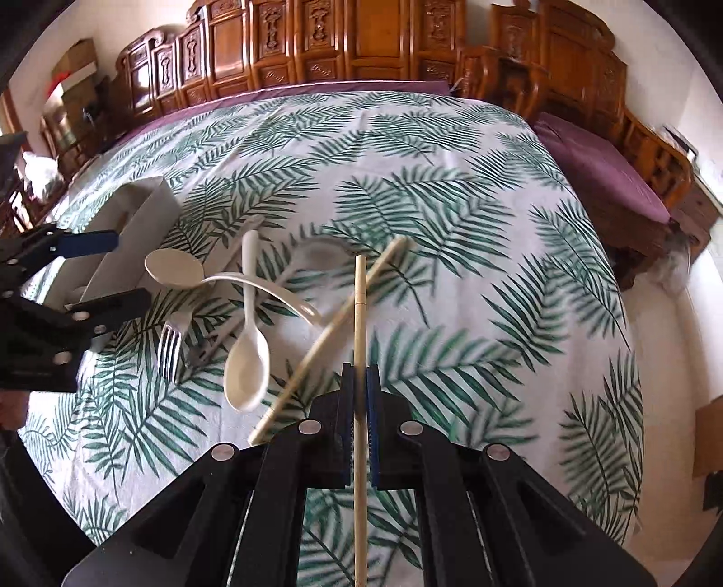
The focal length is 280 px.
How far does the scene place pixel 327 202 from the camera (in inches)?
10.19

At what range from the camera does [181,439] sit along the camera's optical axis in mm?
149

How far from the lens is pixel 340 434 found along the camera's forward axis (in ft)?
0.26

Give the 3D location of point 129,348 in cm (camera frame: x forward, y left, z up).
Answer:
(18.5, 20.8, -4.0)

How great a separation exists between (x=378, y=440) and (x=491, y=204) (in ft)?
0.86

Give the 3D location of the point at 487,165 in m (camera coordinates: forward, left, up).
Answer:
(0.294, -0.161, 0.175)

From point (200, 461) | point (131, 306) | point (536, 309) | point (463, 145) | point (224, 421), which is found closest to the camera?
point (200, 461)

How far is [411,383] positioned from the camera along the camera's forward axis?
0.17 meters

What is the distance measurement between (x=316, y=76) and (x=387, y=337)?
123.4 cm

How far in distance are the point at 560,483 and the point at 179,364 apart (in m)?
0.29

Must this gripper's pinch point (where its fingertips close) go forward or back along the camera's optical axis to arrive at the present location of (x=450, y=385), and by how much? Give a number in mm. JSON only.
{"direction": "forward", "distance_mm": 36}

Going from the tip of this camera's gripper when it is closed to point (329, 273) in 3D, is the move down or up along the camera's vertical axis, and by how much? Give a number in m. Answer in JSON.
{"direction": "up", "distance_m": 0.061}

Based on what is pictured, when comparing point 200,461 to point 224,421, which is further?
point 224,421

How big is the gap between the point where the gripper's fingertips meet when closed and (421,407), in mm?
54

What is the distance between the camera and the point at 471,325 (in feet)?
0.61

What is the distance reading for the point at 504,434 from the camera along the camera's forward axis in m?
0.14

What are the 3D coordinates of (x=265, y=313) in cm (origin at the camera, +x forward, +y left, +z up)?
(19.8, 7.0, -0.6)

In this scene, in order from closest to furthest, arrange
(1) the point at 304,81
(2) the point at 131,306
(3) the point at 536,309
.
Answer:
(2) the point at 131,306
(3) the point at 536,309
(1) the point at 304,81

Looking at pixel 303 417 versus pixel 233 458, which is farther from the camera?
pixel 303 417

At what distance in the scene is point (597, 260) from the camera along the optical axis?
0.21 metres

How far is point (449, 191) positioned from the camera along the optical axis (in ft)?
0.86

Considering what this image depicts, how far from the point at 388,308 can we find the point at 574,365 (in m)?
0.15

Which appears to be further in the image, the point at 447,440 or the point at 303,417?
the point at 303,417

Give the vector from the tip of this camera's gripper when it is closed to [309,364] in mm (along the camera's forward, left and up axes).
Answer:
(47, 34, -2)

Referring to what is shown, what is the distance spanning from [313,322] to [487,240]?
0.17 metres

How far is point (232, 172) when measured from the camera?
30.9cm

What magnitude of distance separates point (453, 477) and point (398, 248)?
0.621 feet
